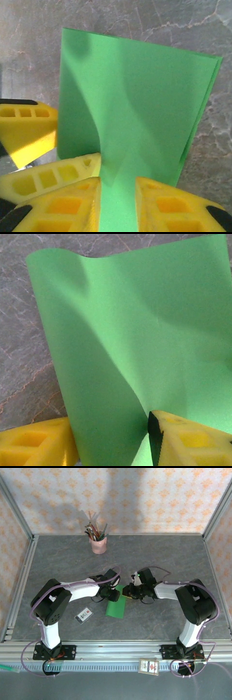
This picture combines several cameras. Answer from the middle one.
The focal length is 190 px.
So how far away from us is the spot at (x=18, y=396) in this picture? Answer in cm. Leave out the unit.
8.4
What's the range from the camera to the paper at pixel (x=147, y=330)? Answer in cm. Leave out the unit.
8.8
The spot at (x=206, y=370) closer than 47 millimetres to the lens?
No
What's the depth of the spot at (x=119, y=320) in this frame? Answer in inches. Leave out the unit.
3.4
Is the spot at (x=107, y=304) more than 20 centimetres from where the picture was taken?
No
